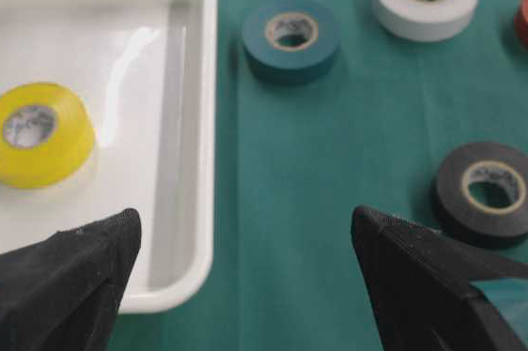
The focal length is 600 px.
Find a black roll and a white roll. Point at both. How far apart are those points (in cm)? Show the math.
Black roll: pixel (491, 192), depth ≈ 37.5 cm
White roll: pixel (427, 5), depth ≈ 43.4 cm
Difference across the image ≈ 13.9 cm
Depth difference = 43.4 - 37.5 = 5.9 cm
Distance = √(difference across the image² + depth difference²) = √(13.9² + 5.9²) = 15.1 cm
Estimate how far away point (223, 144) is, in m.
0.405
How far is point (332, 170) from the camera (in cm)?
39.0
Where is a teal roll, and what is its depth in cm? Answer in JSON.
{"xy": [292, 40], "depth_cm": 44.6}
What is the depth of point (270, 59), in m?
0.418
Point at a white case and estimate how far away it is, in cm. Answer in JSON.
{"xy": [194, 164], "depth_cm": 36.3}
